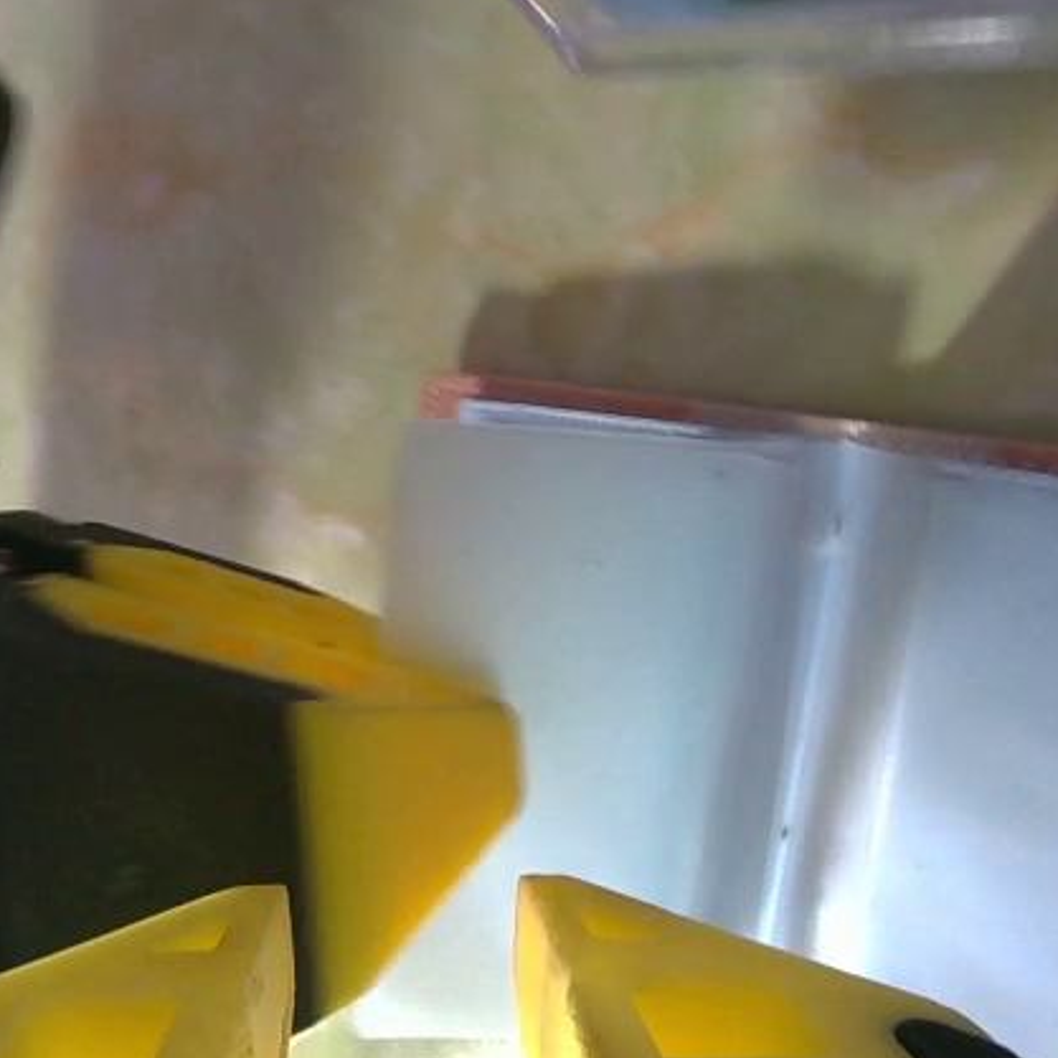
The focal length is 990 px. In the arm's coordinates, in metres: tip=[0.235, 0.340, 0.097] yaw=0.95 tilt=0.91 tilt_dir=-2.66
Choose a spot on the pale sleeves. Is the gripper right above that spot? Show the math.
Pale sleeves: at (633, 643)
Spot straight below the gripper: (783, 767)
Offset right in the image ≈ -0.011 m
Offset up in the image ≈ 0.019 m
Image right, in the arm's axes = (cos(yaw), sin(yaw)) = (cos(0.95), sin(0.95)) = (0.582, 0.813)
Image up, in the arm's axes = (-sin(yaw), cos(yaw)) = (-0.813, 0.582)
Move = offset right × image right + offset up × image up = -0.011 × (0.582, 0.813) + 0.019 × (-0.813, 0.582) = (-0.022, 0.002) m
Target = tip + move = (0.235, 0.340) + (-0.022, 0.002) = (0.213, 0.342) m
Length of the move = √((-0.022)² + 0.002²) = 0.022 m
Lined up (within 0.02 m)? 0.022 ≥ 0.02, so no
